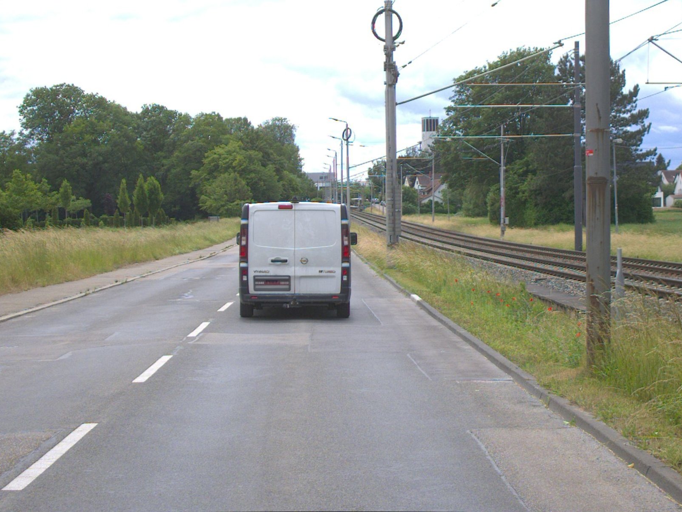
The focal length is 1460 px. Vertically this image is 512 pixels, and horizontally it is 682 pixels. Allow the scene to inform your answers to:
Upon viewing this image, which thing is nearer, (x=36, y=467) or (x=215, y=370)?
(x=36, y=467)

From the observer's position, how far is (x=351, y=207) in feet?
76.0

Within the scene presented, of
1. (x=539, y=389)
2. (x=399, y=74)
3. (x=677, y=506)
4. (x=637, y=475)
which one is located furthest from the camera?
(x=399, y=74)

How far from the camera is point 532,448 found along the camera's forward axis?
10.2m

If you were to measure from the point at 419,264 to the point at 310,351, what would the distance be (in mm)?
20547

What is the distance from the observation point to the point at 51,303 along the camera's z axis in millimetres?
30448

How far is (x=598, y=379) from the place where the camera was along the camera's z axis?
12.9m

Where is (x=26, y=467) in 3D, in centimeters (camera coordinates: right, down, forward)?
(-203, 135, 940)

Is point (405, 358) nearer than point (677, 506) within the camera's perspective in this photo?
No

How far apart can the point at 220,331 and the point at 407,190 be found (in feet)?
84.1

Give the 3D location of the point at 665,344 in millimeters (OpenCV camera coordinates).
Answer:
(2525, 686, 11379)

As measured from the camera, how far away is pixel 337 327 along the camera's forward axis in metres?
22.4

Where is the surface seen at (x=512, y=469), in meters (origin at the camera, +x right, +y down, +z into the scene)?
(1.10, 1.36, 9.39)

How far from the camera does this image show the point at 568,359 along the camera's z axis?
15440mm

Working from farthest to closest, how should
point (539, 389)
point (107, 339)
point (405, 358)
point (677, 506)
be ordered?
point (107, 339) > point (405, 358) > point (539, 389) > point (677, 506)

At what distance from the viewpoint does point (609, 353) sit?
12.9 meters

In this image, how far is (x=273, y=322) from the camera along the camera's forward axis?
77.4ft

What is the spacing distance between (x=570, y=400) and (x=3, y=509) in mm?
5773

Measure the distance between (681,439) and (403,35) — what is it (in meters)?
37.8

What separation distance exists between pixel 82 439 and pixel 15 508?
2.67 meters

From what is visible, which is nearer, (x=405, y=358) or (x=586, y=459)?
(x=586, y=459)

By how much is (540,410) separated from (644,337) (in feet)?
3.52

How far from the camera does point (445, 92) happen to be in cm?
4686
